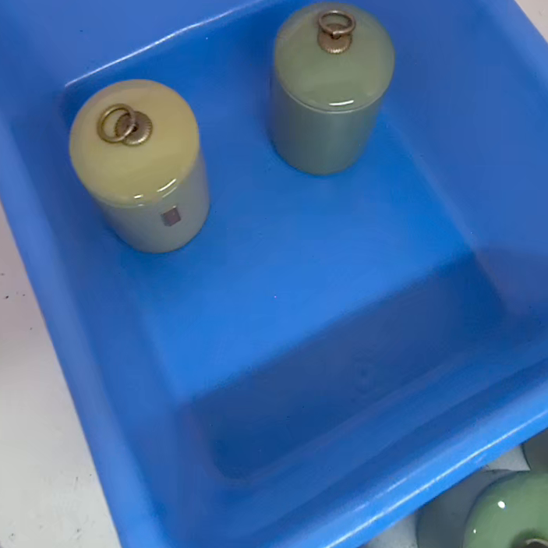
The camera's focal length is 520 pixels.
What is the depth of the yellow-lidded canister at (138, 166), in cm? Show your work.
Physical span ≈ 7.4 cm
Edge pixels: (78, 177), (202, 156)
Apparent span = sqrt((202 - 78)^2 + (177 - 156)^2) = 126 px
Distance from the camera = focal length * physical span / apparent span = 520 * 7.4 / 126 = 30.5 cm
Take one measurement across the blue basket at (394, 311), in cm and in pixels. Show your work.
Physical span ≈ 30.5 cm
Edge pixels: (41, 306), (524, 16)
Apparent span = sqrt((524 - 41)^2 + (306 - 16)^2) = 563 px
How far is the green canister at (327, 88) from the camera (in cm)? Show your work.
Physical span ≈ 7.3 cm
Edge pixels: (272, 85), (385, 93)
Apparent span = sqrt((385 - 272)^2 + (93 - 85)^2) = 113 px
Distance from the camera = focal length * physical span / apparent span = 520 * 7.3 / 113 = 33.6 cm
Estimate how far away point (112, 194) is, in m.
0.309
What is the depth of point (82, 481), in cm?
34.6
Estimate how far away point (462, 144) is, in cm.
37.4
